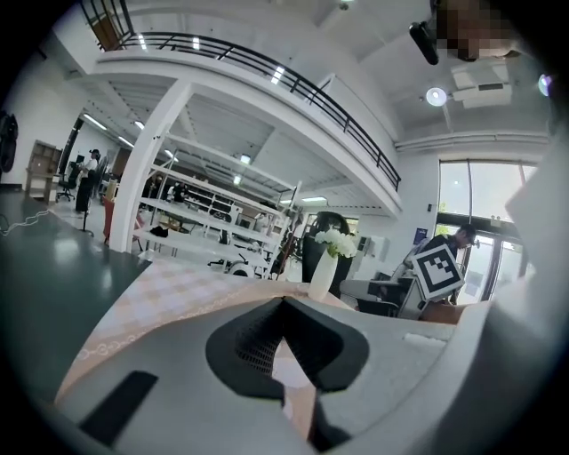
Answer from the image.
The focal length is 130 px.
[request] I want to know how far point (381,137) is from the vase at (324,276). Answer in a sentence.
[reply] It's about 15.0 feet.
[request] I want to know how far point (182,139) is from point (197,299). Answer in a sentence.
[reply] It's about 6.1 feet.
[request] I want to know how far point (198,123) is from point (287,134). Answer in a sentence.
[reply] It's about 7.4 feet.
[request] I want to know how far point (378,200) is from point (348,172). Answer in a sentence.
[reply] It's about 3.8 feet.
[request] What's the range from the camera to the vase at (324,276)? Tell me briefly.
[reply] 1.5 feet or so.
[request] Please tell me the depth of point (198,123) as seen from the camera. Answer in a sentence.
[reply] I'd say 7.5 feet.
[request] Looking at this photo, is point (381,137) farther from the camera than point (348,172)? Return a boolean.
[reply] True
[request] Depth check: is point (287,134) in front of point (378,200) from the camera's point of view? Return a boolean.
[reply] True
